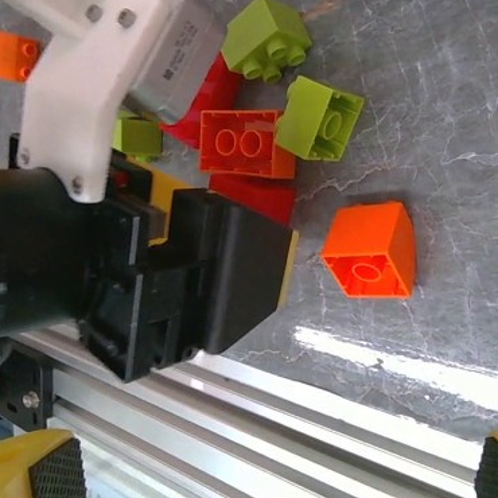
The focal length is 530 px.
**Question:** How far away along the pointing direction is the orange lego brick located at (369, 252) from the gripper fingertips, in metres? Roughly is fine. Number only.
**Answer:** 0.13

**Question:** Is the orange lego brick located at (369, 252) leftward or rightward of the gripper?
**Answer:** right

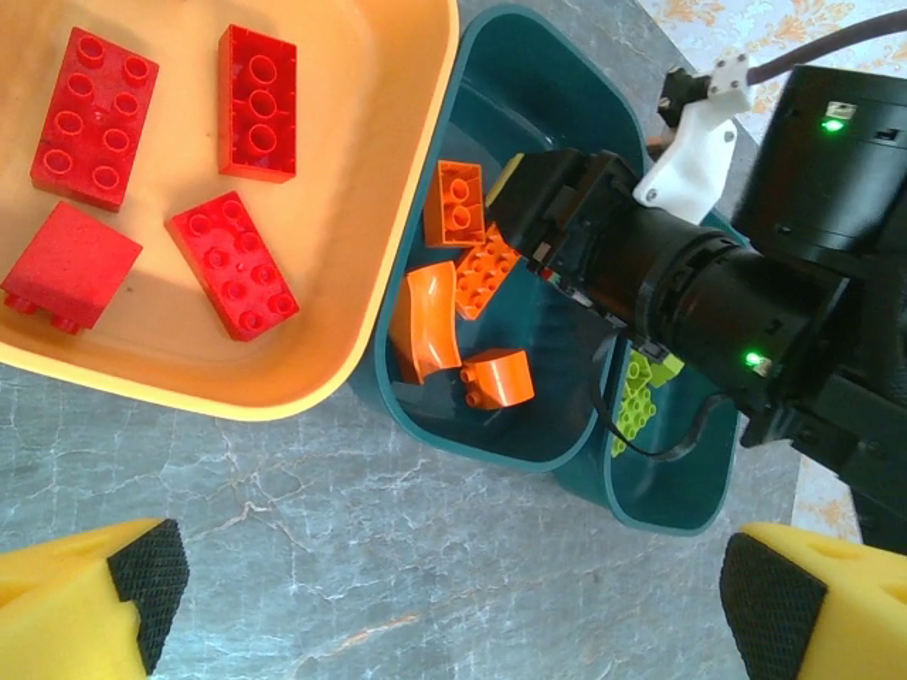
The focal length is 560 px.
**Question:** How far away along the pointing direction is the glossy red brick located at (257, 74) from the gripper fingertips, in metres? Roughly is fine. Number only.
**Answer:** 0.22

**Question:** Is the red lego located at (105, 84) leftward or rightward of the gripper?
**Answer:** left

